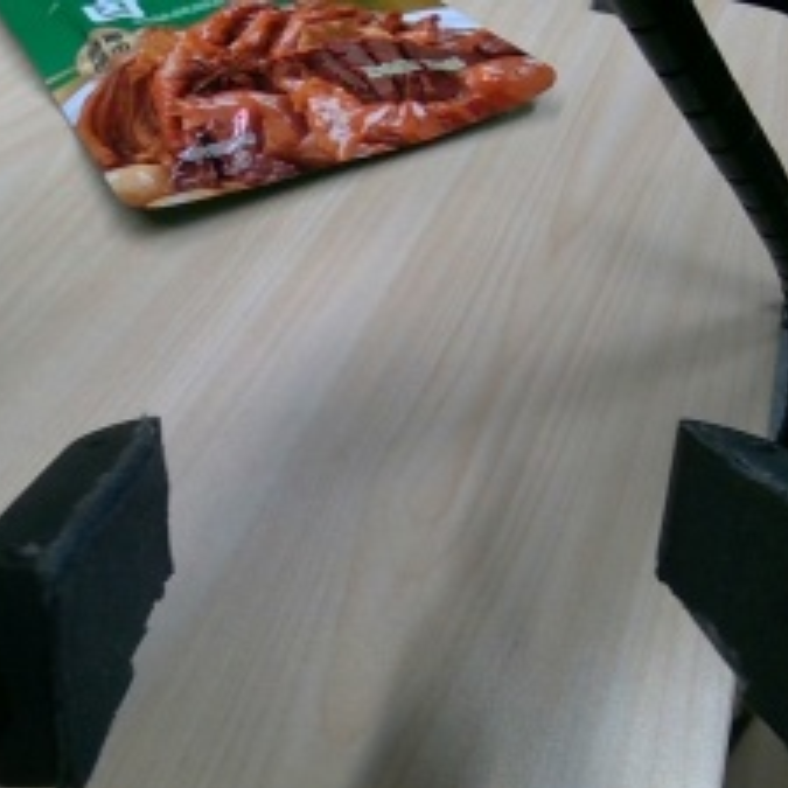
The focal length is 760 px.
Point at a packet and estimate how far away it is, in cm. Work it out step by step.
Pixel: (222, 96)
Edges: (61, 103), (523, 103)
Size in the image = 523 - 61 = 462 px
Real size ≈ 16.1 cm
Distance from the camera = focal length · real size / size in the image = 760 · 16.1 / 462 = 26.5 cm
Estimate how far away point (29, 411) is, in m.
0.186
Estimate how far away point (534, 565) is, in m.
0.166
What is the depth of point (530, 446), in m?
0.184
